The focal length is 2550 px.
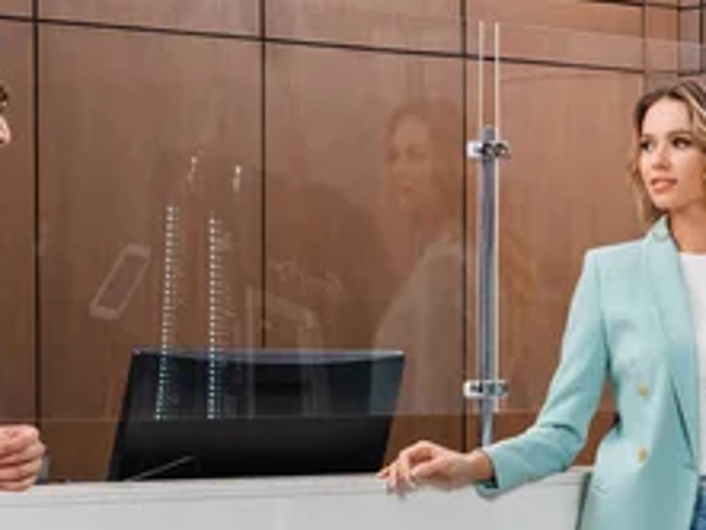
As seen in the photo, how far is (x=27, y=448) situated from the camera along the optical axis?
324 cm

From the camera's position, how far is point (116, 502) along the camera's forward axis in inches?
144

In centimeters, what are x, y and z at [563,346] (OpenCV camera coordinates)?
(36, 14, 441)

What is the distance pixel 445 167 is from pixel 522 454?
0.68 meters

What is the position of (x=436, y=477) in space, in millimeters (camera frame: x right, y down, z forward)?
(134, 341, 4100)

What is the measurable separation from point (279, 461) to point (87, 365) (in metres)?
0.35

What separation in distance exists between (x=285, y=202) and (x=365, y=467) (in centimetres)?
49

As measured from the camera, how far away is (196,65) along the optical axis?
4504 millimetres

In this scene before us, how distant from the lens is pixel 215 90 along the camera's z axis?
178 inches

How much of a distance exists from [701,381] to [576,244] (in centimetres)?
61

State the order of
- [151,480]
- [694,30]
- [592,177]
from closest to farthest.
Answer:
[151,480] → [592,177] → [694,30]

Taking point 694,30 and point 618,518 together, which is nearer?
point 618,518

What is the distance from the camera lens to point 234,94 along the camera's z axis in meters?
4.52

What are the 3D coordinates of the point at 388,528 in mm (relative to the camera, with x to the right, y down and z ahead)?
(56, 420, 4060)

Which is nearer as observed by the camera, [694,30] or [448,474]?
[448,474]

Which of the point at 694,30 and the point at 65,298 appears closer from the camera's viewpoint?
the point at 65,298

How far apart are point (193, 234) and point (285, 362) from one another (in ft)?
0.89

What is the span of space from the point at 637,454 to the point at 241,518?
0.71 meters

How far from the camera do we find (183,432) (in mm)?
4034

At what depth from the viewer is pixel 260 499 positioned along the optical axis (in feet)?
12.7

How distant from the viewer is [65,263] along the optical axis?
4301mm

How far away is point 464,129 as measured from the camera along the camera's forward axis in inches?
183

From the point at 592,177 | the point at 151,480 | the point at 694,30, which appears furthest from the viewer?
the point at 694,30
